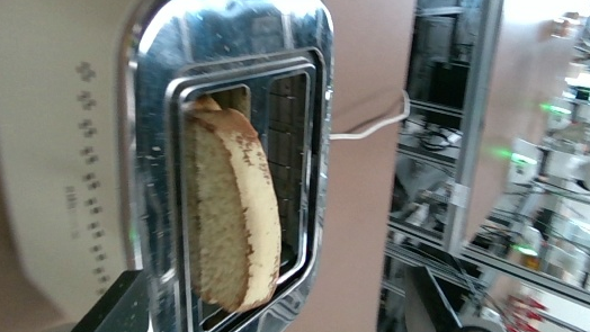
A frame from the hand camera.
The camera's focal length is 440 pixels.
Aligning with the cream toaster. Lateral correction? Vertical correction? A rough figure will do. In the plane normal to the approach direction, the tool must move to align with the cream toaster by 4 inches left and 2 inches up.
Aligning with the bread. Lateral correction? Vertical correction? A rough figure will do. In the plane normal to the approach direction, the tool must move to align with the bread by 1 inch left and 0 inches up.
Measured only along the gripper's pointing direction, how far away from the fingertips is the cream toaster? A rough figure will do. The forward offset of the cream toaster from the gripper's fingertips along the gripper's pointing direction is 2 inches.
